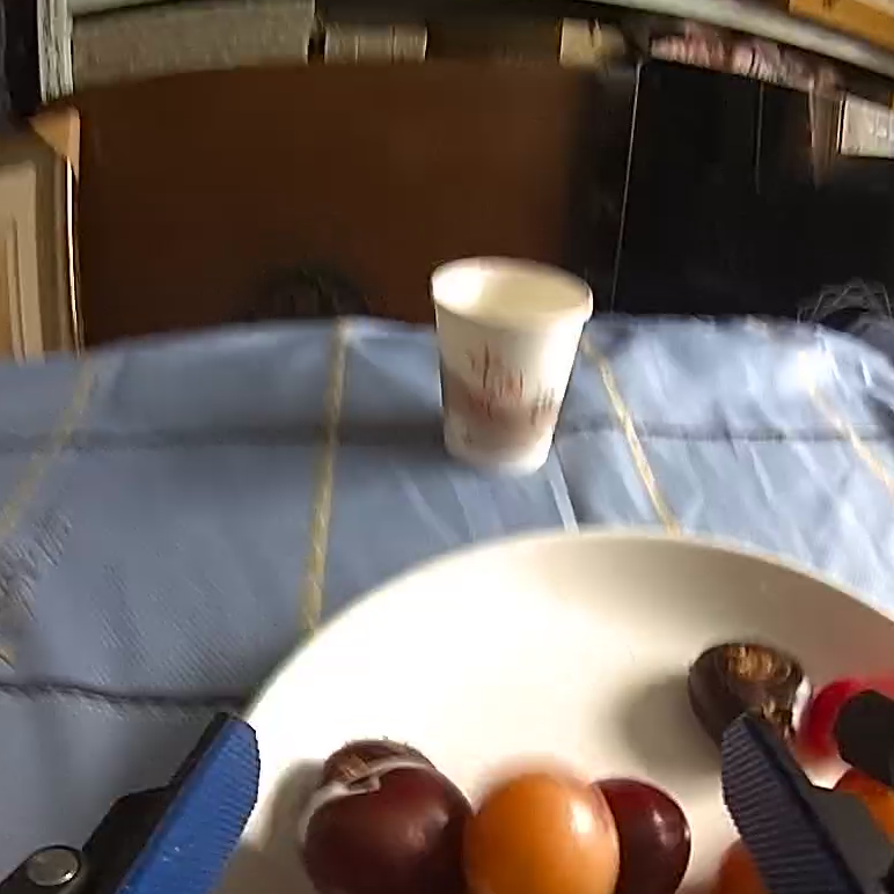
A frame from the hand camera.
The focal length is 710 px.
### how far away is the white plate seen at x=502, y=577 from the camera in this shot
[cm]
24.2 cm

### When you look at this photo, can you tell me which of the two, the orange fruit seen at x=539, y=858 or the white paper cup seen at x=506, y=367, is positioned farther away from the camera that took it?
The white paper cup

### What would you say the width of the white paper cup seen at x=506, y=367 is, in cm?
6.0 cm

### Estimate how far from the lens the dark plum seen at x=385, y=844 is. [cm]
13.6 cm

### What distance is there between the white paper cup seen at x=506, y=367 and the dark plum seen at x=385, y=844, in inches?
8.5 in

